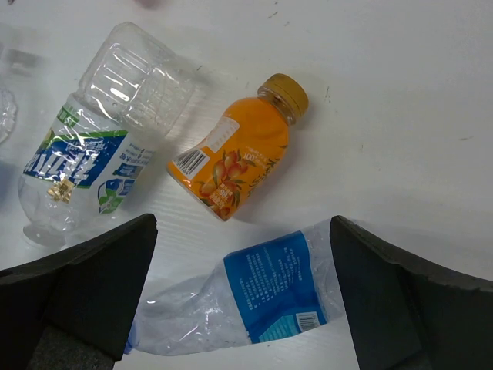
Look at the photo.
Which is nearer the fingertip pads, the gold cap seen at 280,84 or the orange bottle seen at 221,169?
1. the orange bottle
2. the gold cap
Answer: 1
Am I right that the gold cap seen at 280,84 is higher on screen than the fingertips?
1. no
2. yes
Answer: 2
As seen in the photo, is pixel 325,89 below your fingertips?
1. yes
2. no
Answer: 2
